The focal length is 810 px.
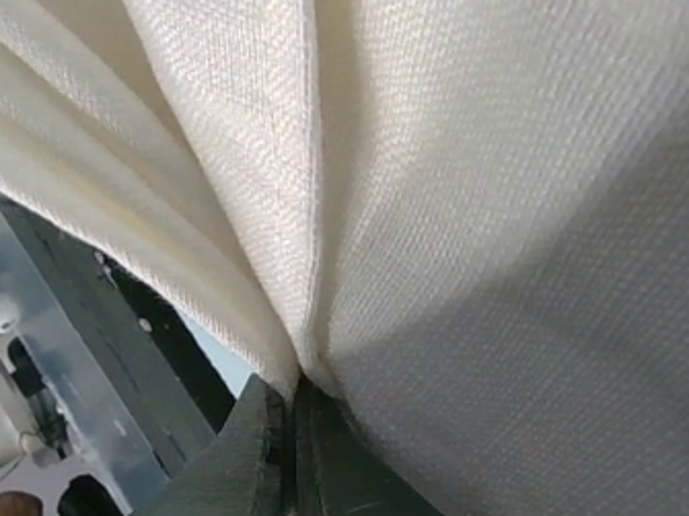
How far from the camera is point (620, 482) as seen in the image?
0.306 feet

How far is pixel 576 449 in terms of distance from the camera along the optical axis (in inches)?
3.79

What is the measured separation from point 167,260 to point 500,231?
0.190 ft

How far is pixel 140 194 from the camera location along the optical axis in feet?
0.408

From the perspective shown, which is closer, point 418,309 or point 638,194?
point 638,194

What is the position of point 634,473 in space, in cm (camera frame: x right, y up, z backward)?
(3.2, -2.4, -9.1)

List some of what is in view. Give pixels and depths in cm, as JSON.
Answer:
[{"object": "cloth", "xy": [562, 97], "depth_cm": 7.4}]

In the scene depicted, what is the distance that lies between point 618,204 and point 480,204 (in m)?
0.018

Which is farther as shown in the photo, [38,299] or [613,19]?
[38,299]

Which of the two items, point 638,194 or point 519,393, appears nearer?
point 638,194

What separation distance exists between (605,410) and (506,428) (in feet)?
0.057

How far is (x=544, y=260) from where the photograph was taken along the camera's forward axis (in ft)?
0.281

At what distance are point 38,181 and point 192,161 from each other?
0.079ft

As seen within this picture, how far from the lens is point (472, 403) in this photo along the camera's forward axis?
107mm

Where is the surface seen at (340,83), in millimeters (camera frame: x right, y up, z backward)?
(-1, 21, -96)

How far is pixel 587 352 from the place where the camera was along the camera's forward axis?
87 mm

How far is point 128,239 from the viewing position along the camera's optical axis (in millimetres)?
125

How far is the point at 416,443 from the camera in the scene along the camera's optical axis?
0.393 feet
